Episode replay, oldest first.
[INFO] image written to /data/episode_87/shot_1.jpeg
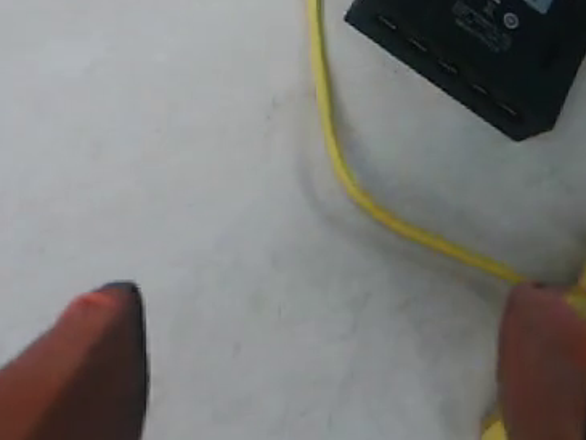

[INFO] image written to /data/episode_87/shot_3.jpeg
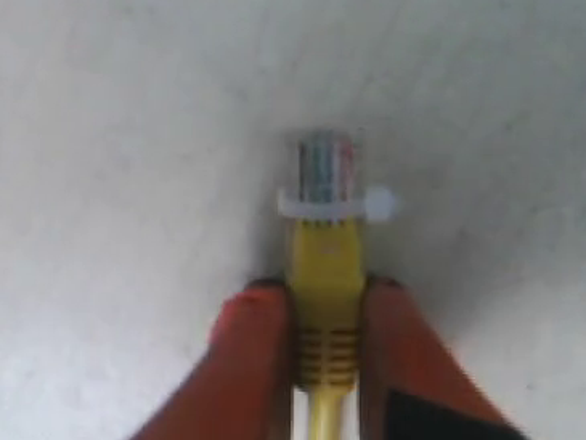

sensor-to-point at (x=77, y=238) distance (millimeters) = 124
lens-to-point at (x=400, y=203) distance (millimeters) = 122
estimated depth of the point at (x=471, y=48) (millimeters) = 116
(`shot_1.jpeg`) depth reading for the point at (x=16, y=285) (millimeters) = 244
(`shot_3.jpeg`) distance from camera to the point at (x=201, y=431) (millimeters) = 80
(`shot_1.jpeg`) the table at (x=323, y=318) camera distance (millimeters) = 273
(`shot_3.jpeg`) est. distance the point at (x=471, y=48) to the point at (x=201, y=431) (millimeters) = 68
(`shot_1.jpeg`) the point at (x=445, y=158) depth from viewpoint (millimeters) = 299
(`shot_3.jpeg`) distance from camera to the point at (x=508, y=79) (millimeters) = 117
